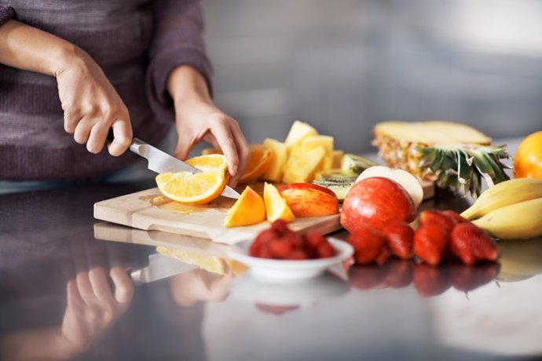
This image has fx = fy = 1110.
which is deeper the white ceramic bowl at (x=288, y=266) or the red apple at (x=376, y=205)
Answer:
red apple
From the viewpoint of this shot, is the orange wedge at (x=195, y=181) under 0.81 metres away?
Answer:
No
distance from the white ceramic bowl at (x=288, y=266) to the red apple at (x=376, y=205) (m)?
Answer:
0.19
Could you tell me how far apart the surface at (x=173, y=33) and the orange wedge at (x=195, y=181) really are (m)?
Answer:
0.32
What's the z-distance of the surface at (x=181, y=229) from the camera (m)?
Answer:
1.25
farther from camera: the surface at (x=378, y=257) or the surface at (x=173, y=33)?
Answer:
surface at (x=173, y=33)
